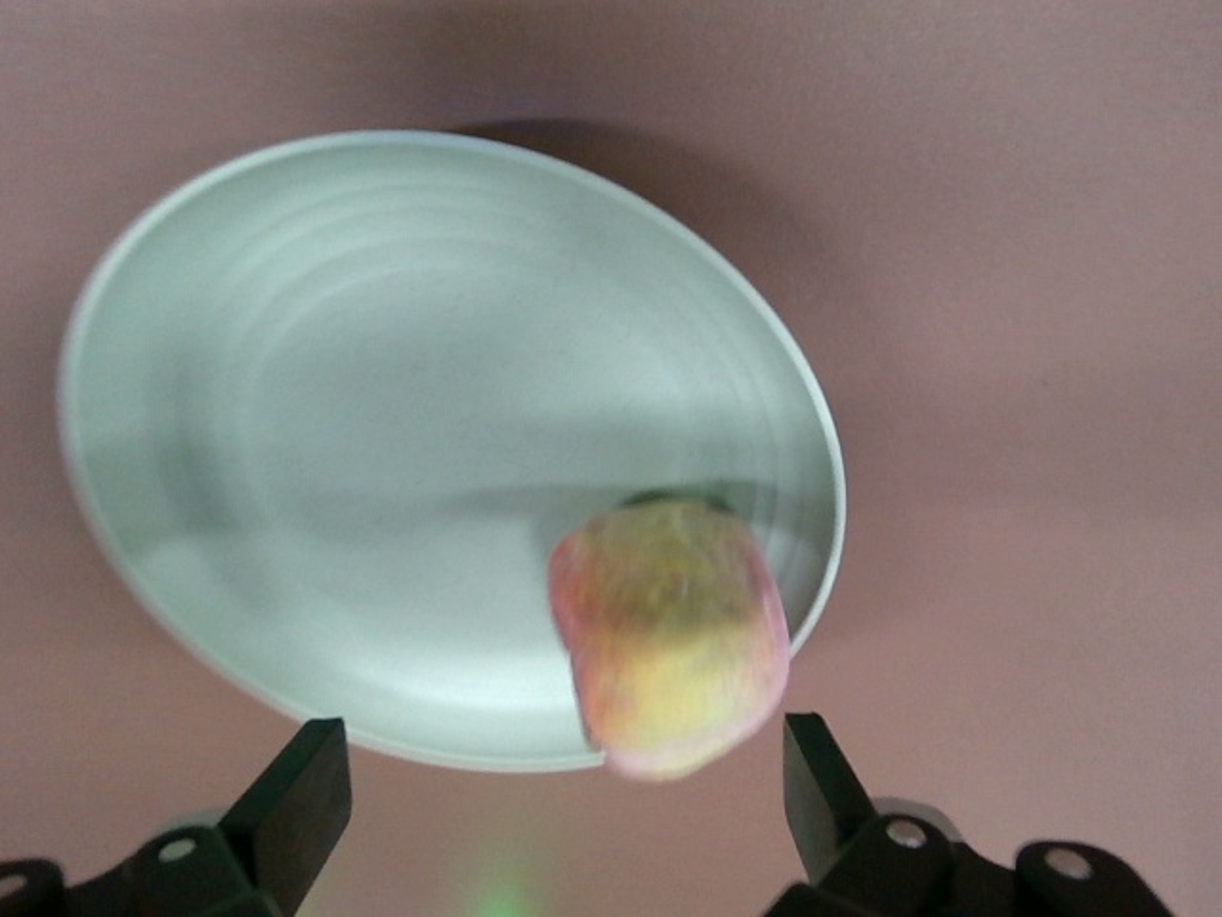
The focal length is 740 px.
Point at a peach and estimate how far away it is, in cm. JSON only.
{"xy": [667, 631], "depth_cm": 18.9}
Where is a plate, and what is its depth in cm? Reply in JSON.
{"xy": [344, 421], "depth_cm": 22.5}
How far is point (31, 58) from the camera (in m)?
0.18
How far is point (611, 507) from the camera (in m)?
0.24
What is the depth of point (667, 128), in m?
0.18
